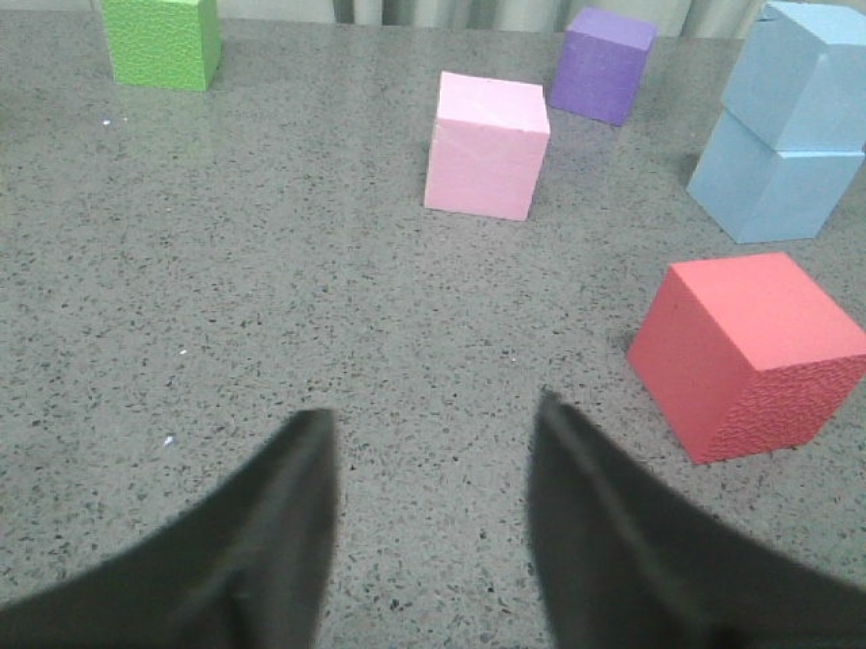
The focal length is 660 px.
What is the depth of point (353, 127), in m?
0.455
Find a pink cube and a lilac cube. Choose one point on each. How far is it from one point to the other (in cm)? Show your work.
Pink cube: at (744, 352), depth ≈ 24.9 cm
Lilac cube: at (605, 47), depth ≈ 47.8 cm
Difference in the image plane ≈ 19.8 cm
Depth difference = 47.8 - 24.9 = 22.9 cm
Total distance = sqrt(difference in the image plane^2 + depth difference^2) = sqrt(19.8^2 + 22.9^2) = 30.3 cm
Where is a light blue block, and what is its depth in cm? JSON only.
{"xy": [765, 195], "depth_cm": 38.7}
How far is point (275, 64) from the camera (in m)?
0.513
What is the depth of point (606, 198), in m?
0.430
